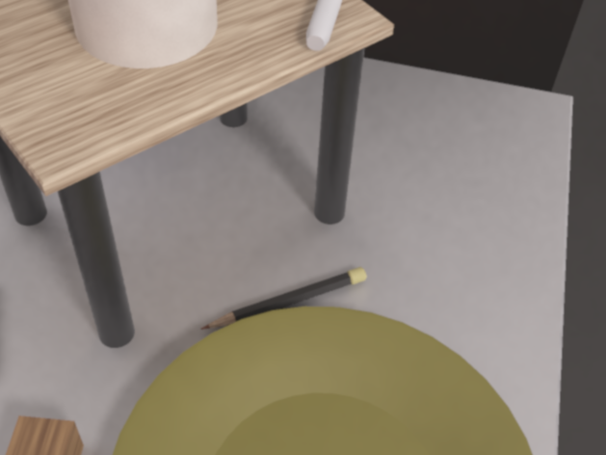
Camera-to-pencil at (291,297) range, in cm? Leave out the unit.

46.8

I want to know how far the spot at (29,450) is from the camera. (in cm) Leave out the unit.

38.4

Give me the difference in range between the spot at (434,329) and the spot at (25,421), the first being farther. (in cm) Leave out the unit.

7.5

By how much does the camera's distance to the spot at (543,68) exceed its distance to the spot at (392,146), in cm? Leave out the unit.

21.5

Give an estimate of the distance between the spot at (29,450) and the pencil at (291,297). (in cm) Leave out the unit.

16.1

i need the depth for the spot at (401,246)
(in cm) Leave out the unit.

50.5

Depth reading at the spot at (424,195), in cm? Leave out the unit.

53.4

If I drew a straight line from the spot at (434,329) to the spot at (392,146), how long would it be, in cm? Leave out the unit.

14.9

